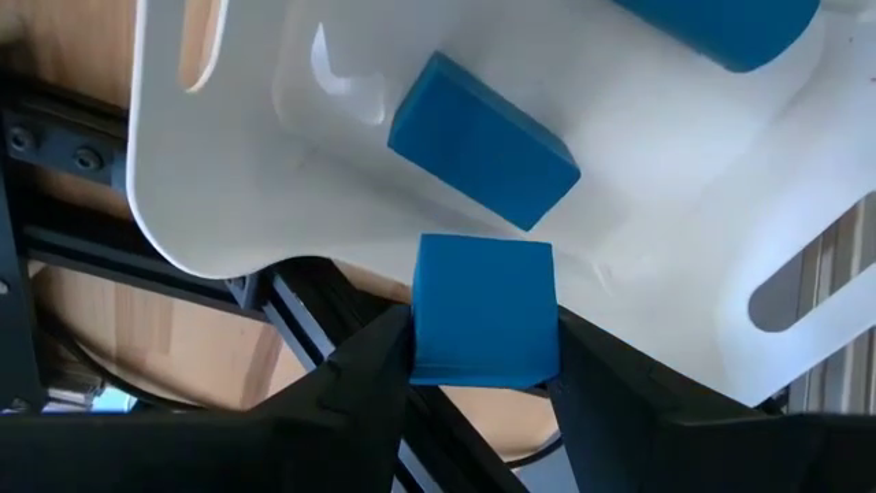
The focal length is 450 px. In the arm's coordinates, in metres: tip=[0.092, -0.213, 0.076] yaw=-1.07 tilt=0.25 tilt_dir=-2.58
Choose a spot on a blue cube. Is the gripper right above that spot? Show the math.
Blue cube: at (483, 308)
Spot straight below the gripper: (482, 328)
Offset right in the image ≈ -0.002 m
Offset up in the image ≈ 0.013 m
Image right, in the arm's axes = (cos(yaw), sin(yaw)) = (cos(-1.07), sin(-1.07)) = (0.480, -0.877)
Image up, in the arm's axes = (-sin(yaw), cos(yaw)) = (0.877, 0.480)
Move = offset right × image right + offset up × image up = -0.002 × (0.480, -0.877) + 0.013 × (0.877, 0.480) = (0.010, 0.008) m
Goal = tip + move = (0.092, -0.213) + (0.010, 0.008) = (0.102, -0.205) m
Length of the move = √(0.010² + 0.008²) = 0.013 m
Lined up (within 0.02 m)? 0.013 < 0.02, so yes
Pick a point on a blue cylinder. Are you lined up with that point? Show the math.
Blue cylinder: at (719, 25)
Spot straight below the gripper: (482, 328)
Offset right in the image ≈ 0.070 m
Offset up in the image ≈ 0.060 m
Image right, in the arm's axes = (cos(yaw), sin(yaw)) = (cos(-1.07), sin(-1.07)) = (0.480, -0.877)
Image up, in the arm's axes = (-sin(yaw), cos(yaw)) = (0.877, 0.480)
Move = offset right × image right + offset up × image up = 0.070 × (0.480, -0.877) + 0.060 × (0.877, 0.480) = (0.086, -0.033) m
Goal = tip + move = (0.092, -0.213) + (0.086, -0.033) = (0.178, -0.246) m
Length of the move = √(0.086² + (-0.033)²) = 0.092 m
Lined up (within 0.02 m)? 0.092 ≥ 0.02, so no
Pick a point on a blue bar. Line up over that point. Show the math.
Blue bar: at (482, 140)
Spot straight below the gripper: (482, 328)
Offset right in the image ≈ 0.005 m
Offset up in the image ≈ 0.025 m
Image right, in the arm's axes = (cos(yaw), sin(yaw)) = (cos(-1.07), sin(-1.07)) = (0.480, -0.877)
Image up, in the arm's axes = (-sin(yaw), cos(yaw)) = (0.877, 0.480)
Move = offset right × image right + offset up × image up = 0.005 × (0.480, -0.877) + 0.025 × (0.877, 0.480) = (0.024, 0.008) m
Goal = tip + move = (0.092, -0.213) + (0.024, 0.008) = (0.116, -0.205) m
Length of the move = √(0.024² + 0.008²) = 0.025 m
Lined up already (within 0.02 m)? 0.025 ≥ 0.02, so no
